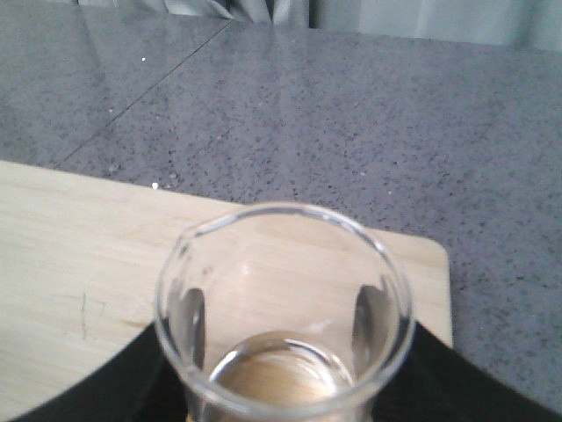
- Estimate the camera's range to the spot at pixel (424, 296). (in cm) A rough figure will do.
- ~16 cm
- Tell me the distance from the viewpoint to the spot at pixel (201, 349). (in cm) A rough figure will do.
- ~11 cm
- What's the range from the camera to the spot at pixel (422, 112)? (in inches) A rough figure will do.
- ~12 in
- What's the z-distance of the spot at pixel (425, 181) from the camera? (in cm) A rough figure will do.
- ~25 cm
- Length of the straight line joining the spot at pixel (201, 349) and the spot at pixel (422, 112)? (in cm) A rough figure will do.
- ~26 cm
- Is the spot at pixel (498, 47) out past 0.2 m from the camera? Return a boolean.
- true
